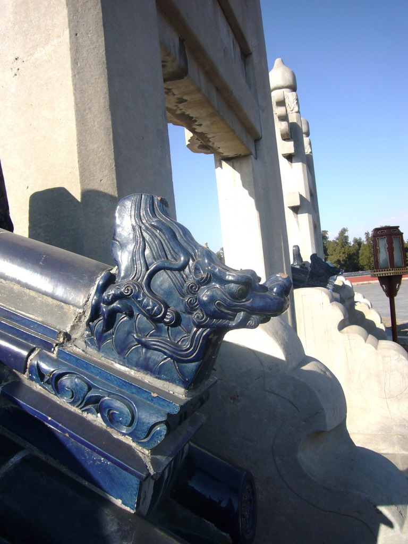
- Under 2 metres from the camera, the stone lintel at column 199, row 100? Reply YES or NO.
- NO
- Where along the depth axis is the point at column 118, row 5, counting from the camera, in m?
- 2.13 metres
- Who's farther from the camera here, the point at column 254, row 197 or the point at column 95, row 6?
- the point at column 254, row 197
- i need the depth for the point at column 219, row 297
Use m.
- 1.43 metres
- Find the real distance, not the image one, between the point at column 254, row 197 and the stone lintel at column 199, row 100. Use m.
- 1.13 metres
